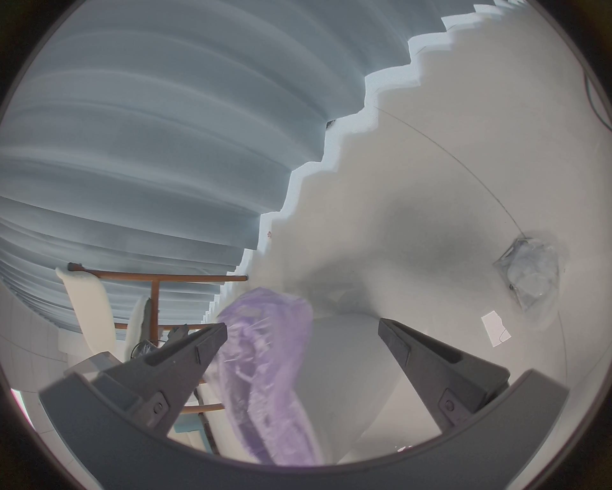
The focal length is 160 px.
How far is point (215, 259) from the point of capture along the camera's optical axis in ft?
2.24

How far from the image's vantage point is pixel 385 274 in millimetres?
284

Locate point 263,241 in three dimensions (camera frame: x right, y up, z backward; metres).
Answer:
(-0.177, 0.016, -0.677)

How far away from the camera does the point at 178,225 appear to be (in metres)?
0.47

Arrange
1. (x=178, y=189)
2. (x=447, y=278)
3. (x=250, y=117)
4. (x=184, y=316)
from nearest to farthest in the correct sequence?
(x=447, y=278), (x=250, y=117), (x=178, y=189), (x=184, y=316)

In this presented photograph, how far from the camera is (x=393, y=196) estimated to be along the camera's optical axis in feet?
0.96

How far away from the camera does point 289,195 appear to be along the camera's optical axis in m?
0.58

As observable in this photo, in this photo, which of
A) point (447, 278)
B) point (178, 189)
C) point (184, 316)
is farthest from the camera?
point (184, 316)

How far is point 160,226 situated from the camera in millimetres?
425

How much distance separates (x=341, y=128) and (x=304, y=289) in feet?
1.59

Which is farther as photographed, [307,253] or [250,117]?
[307,253]

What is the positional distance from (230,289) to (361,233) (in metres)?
0.83

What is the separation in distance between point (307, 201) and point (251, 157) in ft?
0.72

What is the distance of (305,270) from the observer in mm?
455

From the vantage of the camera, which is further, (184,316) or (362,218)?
(184,316)

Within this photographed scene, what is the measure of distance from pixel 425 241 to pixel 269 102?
0.43 metres

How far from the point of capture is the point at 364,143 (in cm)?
36.2

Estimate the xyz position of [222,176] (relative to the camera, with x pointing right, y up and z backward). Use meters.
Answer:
(-0.234, 0.192, -0.412)

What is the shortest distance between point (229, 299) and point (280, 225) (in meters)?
0.62

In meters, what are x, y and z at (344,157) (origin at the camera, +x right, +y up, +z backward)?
(0.105, 0.237, -0.407)

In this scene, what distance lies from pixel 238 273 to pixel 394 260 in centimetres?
72.3

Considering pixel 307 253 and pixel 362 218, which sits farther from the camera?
pixel 307 253

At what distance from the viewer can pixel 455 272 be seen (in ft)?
0.64
